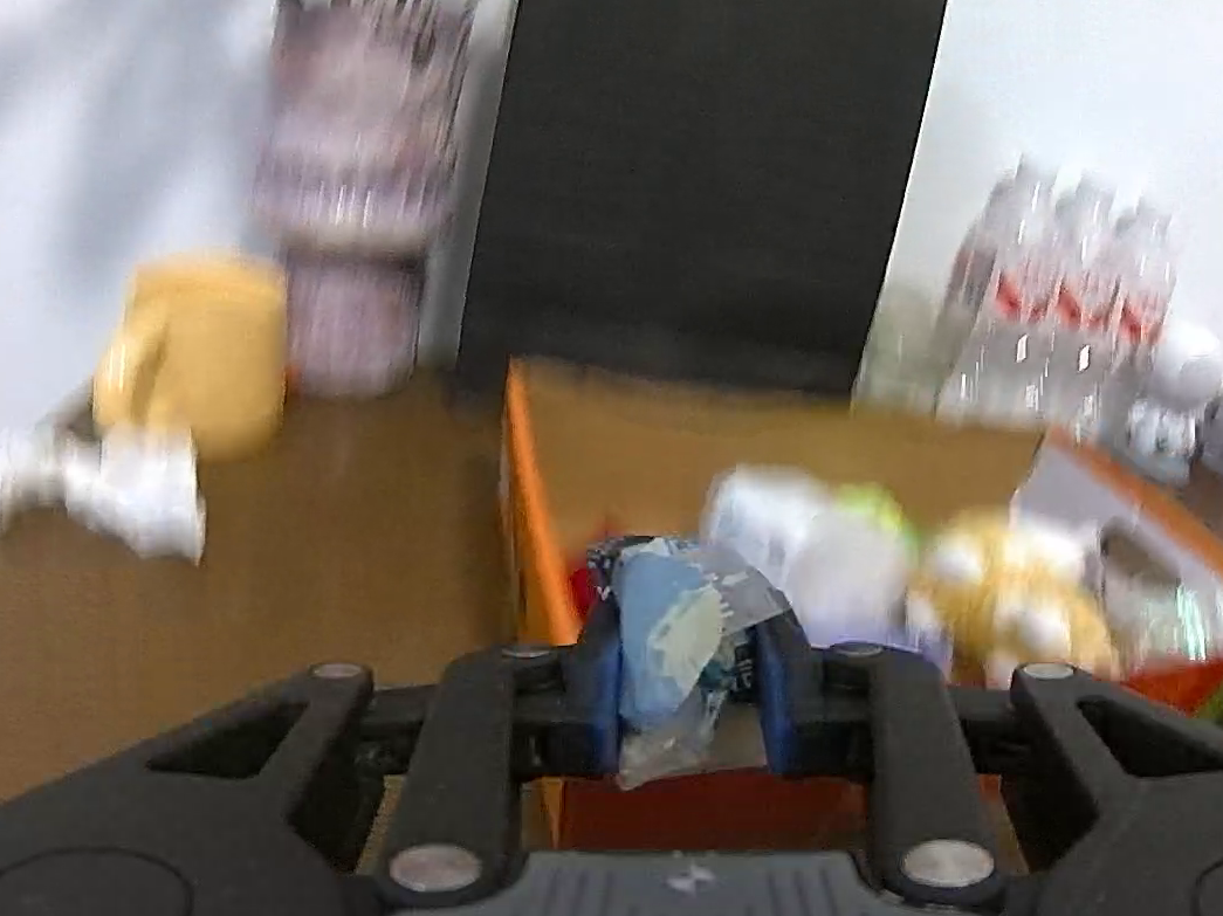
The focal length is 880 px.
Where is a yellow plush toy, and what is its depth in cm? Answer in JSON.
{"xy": [1022, 585], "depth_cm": 34.9}
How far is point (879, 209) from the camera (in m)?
0.52
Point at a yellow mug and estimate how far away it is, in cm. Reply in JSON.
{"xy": [200, 350], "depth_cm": 39.1}
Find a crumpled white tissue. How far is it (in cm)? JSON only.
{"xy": [103, 493], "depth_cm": 32.7}
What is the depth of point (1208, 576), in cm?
37.5
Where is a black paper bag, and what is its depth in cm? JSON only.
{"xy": [699, 153], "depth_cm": 50.3}
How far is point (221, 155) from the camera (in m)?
0.55
